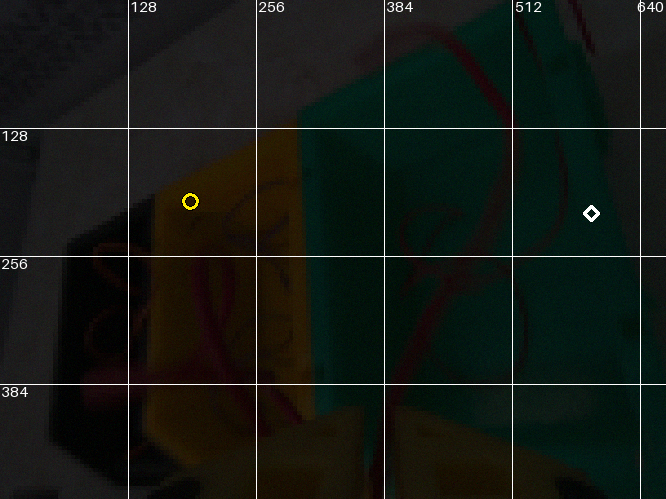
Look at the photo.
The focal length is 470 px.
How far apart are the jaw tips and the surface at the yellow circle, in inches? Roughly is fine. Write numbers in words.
nine inches

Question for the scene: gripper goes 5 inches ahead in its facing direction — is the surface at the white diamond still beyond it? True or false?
false

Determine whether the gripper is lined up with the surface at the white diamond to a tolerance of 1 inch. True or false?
false

